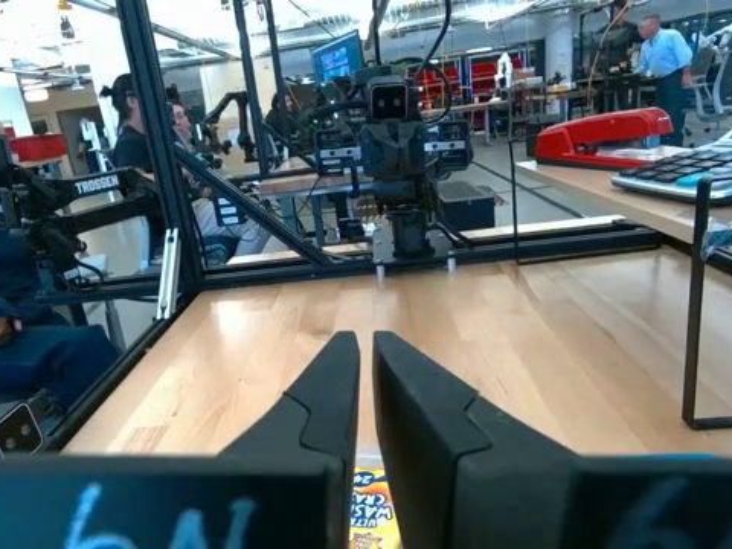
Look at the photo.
pixel <651, 40> observed depth - 12.8 feet.
3D distance between pixel <307, 288> and pixel <549, 75> - 13.7 feet.
spatial distance pixel <590, 49> to pixel <433, 339> - 14.5 feet.
line length pixel <651, 40> to pixel <452, 281> - 13.7 feet.
which farther pixel <307, 288> or pixel <549, 75> - Pixel <549, 75>.
lens-to-pixel <452, 281> distance - 2.3 feet.
